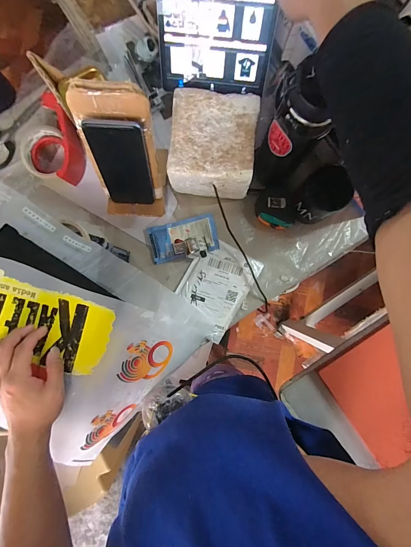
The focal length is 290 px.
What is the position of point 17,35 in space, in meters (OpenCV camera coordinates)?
(-0.916, -1.151, 1.497)

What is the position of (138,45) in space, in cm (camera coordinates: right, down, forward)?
(-13.3, -44.2, 60.1)

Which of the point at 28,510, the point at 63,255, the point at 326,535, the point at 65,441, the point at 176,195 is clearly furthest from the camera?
the point at 176,195

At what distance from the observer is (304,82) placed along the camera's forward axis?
0.34 meters

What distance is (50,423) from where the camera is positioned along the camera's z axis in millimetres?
381

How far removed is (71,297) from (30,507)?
27.2 centimetres

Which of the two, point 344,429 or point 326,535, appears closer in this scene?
point 326,535

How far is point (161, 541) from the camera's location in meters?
0.24

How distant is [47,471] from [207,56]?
0.64 metres

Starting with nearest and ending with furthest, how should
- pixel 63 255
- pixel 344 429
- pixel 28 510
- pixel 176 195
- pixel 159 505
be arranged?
pixel 159 505 < pixel 28 510 < pixel 344 429 < pixel 63 255 < pixel 176 195

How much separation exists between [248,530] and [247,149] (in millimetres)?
487

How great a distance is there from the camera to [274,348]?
1.36 metres

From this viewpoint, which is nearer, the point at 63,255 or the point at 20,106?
the point at 63,255

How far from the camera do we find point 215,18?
1.427 ft

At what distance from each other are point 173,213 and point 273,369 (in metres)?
1.03

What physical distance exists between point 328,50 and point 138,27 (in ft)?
1.57

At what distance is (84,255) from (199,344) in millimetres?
279

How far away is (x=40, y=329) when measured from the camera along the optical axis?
427mm

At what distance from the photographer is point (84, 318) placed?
1.416ft

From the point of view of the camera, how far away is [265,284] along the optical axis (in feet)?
1.95

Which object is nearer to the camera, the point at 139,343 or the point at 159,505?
the point at 159,505

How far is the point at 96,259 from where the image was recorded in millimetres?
519

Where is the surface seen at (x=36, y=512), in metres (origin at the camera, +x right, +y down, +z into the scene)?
(-0.209, 0.297, 0.332)
